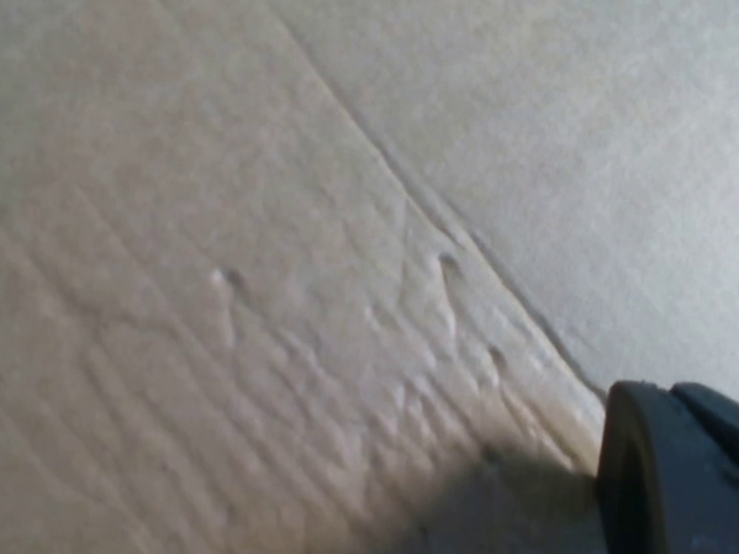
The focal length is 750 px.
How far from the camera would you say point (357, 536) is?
0.109 metres

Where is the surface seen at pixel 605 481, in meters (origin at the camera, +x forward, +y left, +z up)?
(0.114, -0.036, -0.031)

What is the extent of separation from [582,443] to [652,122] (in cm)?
7.1

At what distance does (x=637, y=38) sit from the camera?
0.536 ft

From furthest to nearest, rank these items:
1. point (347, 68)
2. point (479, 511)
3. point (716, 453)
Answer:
point (347, 68)
point (479, 511)
point (716, 453)

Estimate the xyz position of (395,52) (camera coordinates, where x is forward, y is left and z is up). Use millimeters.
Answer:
(141, -5, 42)

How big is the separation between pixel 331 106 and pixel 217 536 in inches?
2.87

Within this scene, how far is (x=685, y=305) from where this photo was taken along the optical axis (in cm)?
14.2

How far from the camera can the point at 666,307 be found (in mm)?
140

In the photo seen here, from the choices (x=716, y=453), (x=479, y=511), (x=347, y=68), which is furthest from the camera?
(x=347, y=68)

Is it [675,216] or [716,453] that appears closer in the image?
[716,453]

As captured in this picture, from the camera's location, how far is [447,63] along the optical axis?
14.4 cm

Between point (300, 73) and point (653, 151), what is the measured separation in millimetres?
73

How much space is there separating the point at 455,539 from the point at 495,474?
1.2 cm

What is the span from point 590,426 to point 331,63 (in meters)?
0.078

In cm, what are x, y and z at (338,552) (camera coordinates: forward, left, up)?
(10.8, 0.4, -4.0)

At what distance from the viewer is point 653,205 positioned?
0.486ft

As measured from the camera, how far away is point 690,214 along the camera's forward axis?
0.494 feet

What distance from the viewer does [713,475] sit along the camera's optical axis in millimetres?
88

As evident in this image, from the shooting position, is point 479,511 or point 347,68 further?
point 347,68

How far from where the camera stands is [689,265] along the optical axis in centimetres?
14.6

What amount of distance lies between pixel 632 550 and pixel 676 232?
0.230 feet

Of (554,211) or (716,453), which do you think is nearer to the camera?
(716,453)
